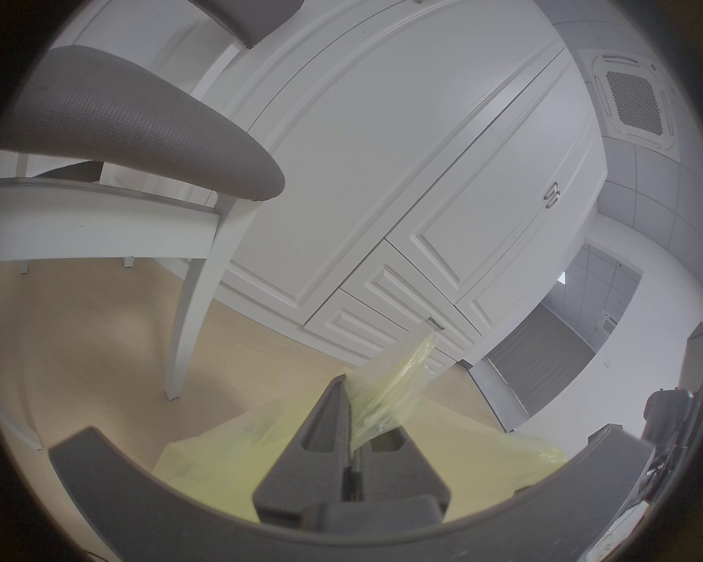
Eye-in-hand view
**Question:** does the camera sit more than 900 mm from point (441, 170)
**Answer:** no

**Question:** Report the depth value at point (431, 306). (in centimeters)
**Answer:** 62.6

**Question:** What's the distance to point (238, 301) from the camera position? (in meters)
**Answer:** 0.509

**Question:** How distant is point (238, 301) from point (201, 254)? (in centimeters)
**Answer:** 44.6

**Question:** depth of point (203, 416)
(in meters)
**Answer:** 0.260

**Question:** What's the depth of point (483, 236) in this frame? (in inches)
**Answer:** 20.4

